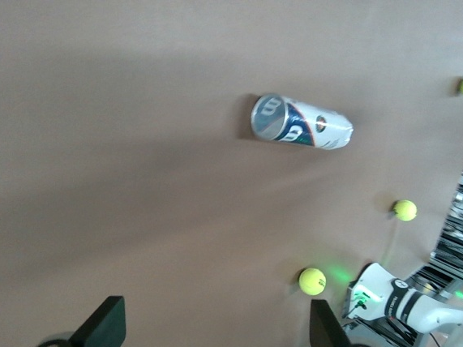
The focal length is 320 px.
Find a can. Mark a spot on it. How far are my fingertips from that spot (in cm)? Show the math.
Where the fingertips would meet: at (217, 316), depth ~ 16.4 cm
Can: at (300, 123), depth ~ 50.8 cm
Ahead = object depth - fingertip depth = 50.8 - 16.4 = 34.4 cm
Right of the fingertips ~ 11.2 cm
Down from the fingertips ~ -18.3 cm
Straight-line distance = sqrt(ahead**2 + right**2 + down**2) = sqrt(34.4**2 + 11.2**2 + (-18.3)**2) = 40.5 cm
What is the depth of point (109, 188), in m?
0.422
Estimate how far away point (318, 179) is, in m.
0.720
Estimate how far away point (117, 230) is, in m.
0.450
